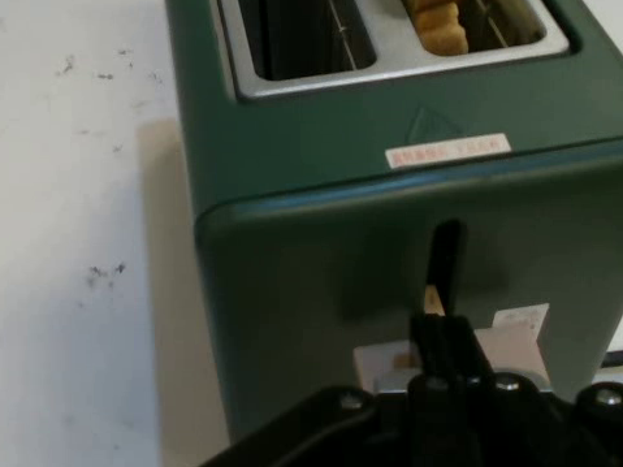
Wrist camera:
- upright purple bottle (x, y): upright purple bottle not visible
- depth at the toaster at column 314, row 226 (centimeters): 19.1
